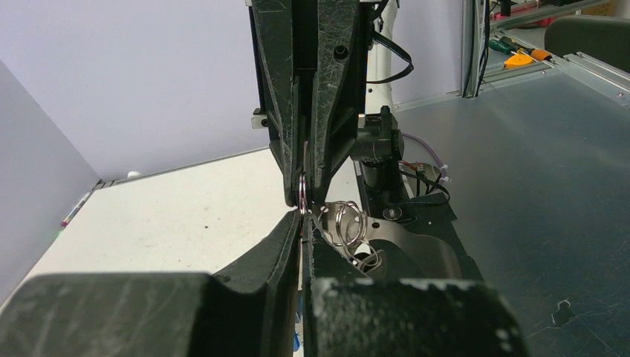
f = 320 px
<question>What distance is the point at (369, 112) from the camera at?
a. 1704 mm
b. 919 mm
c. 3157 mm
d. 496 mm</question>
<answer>d.</answer>
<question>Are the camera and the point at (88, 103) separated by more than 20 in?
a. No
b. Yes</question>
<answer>b.</answer>
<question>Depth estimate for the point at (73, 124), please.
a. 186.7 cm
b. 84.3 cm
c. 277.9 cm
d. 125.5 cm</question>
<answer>b.</answer>
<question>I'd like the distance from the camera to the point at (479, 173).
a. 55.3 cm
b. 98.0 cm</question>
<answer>a.</answer>
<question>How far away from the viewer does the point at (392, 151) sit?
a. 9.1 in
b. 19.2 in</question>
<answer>b.</answer>
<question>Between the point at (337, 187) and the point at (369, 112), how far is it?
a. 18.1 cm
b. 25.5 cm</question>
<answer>a.</answer>
